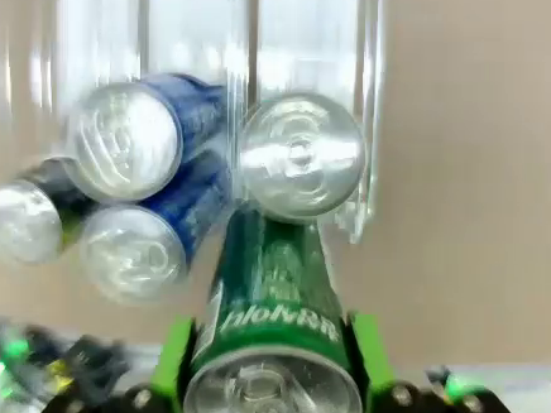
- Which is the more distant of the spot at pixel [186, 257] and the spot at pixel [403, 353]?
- Of the two, the spot at pixel [186, 257] and the spot at pixel [403, 353], the farther is the spot at pixel [403, 353].
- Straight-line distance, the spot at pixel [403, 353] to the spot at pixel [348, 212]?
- As the crow flies, the spot at pixel [403, 353] to the spot at pixel [348, 212] is 5.5 inches.
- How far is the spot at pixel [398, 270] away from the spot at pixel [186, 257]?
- Taking depth into account, the spot at pixel [398, 270] and the spot at pixel [186, 257] are 7.9 inches apart.
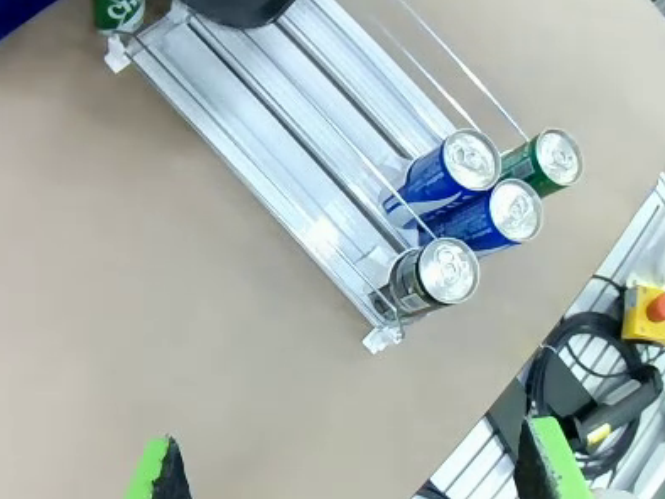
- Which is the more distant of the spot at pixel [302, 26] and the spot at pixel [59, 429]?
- Of the two, the spot at pixel [302, 26] and the spot at pixel [59, 429], the farther is the spot at pixel [302, 26].
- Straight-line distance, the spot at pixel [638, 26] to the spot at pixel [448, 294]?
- As the crow flies, the spot at pixel [638, 26] to the spot at pixel [448, 294] is 24.2 inches.
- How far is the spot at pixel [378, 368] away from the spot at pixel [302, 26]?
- Taking depth into account, the spot at pixel [378, 368] and the spot at pixel [302, 26] are 13.9 inches apart.
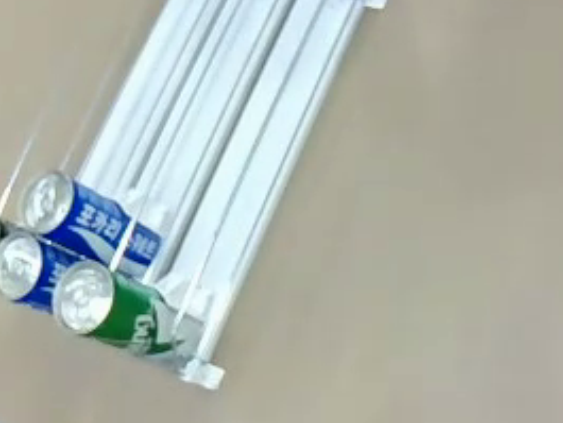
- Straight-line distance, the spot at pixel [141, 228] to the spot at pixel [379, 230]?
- As the crow flies, the spot at pixel [141, 228] to the spot at pixel [379, 230] is 7.8 inches.
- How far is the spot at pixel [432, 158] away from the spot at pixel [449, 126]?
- Taking depth into account, the spot at pixel [432, 158] and the spot at pixel [449, 126] are 1.2 inches apart.
